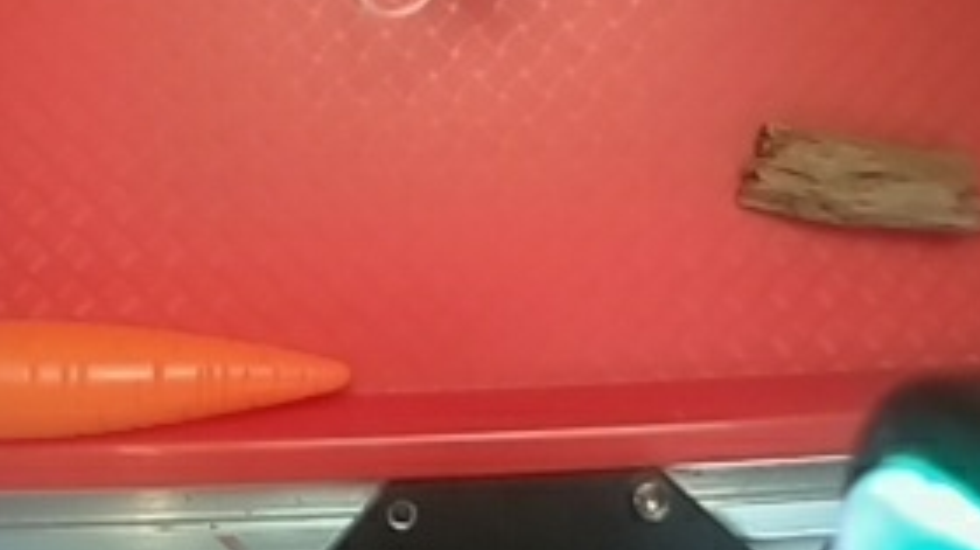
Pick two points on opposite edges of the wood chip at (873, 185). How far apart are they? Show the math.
Actual size ≈ 2.1 cm
Edge pixels: (868, 224), (880, 141)
Size in the image = √((880 - 868)² + (224 - 141)²) = 84 px
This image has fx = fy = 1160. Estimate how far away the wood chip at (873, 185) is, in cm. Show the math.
Depth = focal length × actual size / size in the image = 1160 × 2.1 / 84 = 29.0 cm
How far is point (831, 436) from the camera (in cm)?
27.7
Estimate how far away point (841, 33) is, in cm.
29.8
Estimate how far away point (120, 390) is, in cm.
27.8
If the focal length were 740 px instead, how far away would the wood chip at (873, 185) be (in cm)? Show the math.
Depth = focal length × actual size / size in the image = 740 × 2.1 / 84 = 18.5 cm
